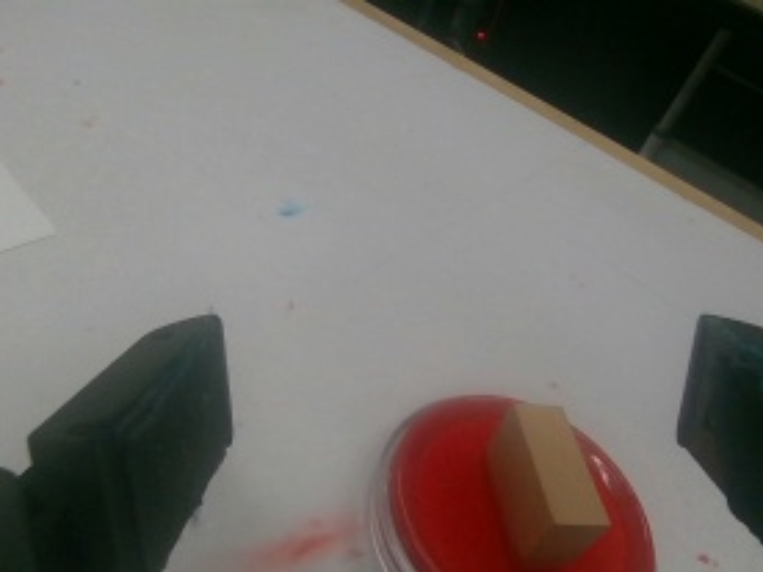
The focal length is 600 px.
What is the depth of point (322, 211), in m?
0.262
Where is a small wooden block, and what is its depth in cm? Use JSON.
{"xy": [554, 512], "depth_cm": 13.4}
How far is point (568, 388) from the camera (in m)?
0.228
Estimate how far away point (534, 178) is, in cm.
35.9
